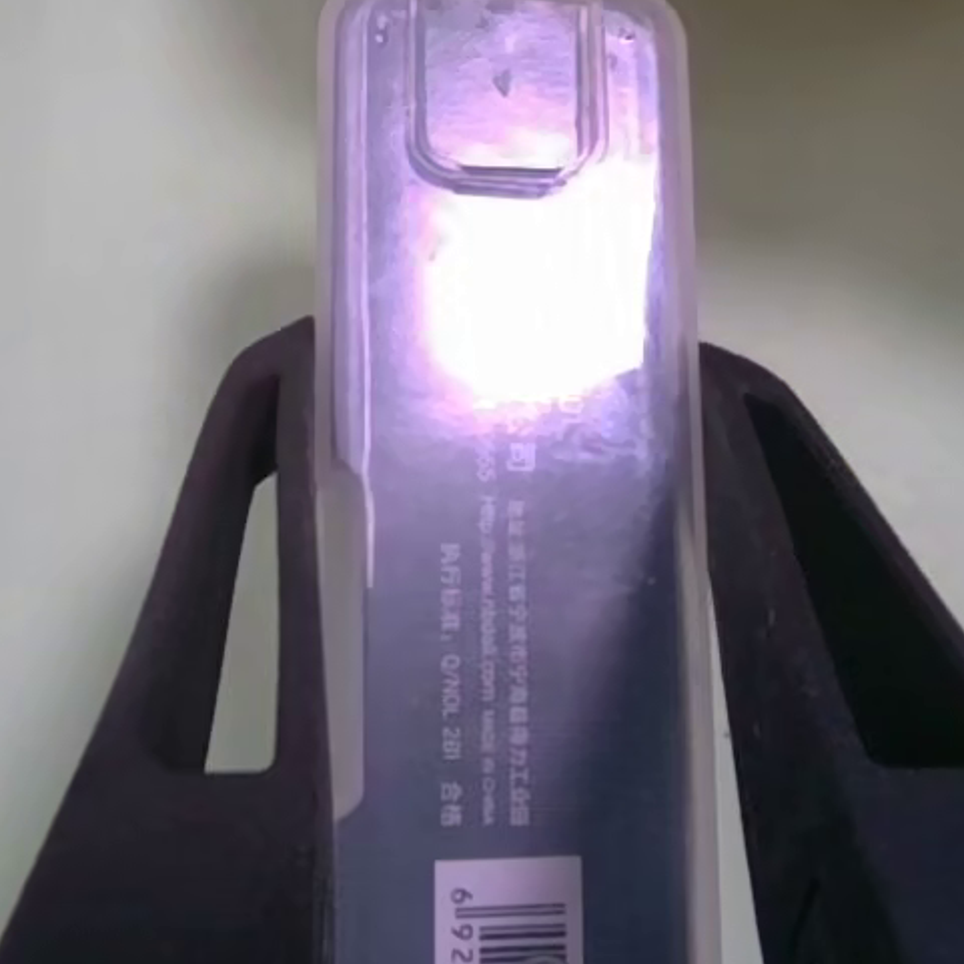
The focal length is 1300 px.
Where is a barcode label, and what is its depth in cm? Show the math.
Location: (506, 930)
Endpoints: (433, 926), (582, 926)
Size in pixels = 582 - 433 = 149 px
Physical size ≈ 1.4 cm
Distance from the camera = focal length × physical size / size in pixels = 1300 × 1.4 / 149 = 12.2 cm
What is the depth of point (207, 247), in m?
0.170
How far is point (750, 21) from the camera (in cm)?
17.6
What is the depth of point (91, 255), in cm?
17.0
